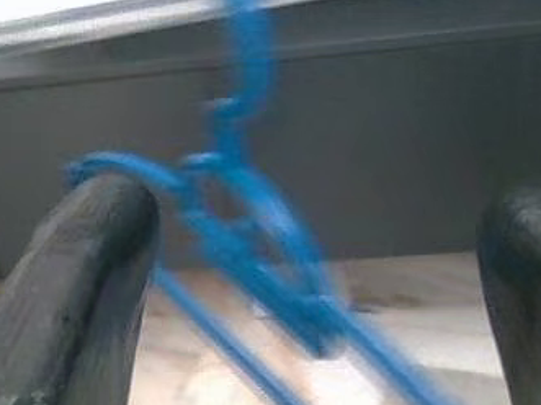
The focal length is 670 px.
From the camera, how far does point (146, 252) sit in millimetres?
95

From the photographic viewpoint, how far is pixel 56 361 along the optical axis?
0.061 m

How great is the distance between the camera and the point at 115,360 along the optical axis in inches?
3.05

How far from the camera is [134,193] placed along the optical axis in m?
0.097

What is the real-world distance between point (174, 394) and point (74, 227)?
96.5cm

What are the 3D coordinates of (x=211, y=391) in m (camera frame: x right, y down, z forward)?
(-0.088, 0.280, 0.990)

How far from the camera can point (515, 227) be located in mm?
88

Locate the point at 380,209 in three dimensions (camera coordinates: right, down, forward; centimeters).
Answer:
(14.1, 0.9, 85.9)

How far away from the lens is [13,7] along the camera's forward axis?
0.575 feet

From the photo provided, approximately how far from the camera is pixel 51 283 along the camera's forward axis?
0.230 ft

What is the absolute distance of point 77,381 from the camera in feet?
0.208

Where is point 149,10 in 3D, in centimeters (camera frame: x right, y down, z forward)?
(-3.2, -5.1, 17.3)

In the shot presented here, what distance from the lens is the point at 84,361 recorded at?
0.065m
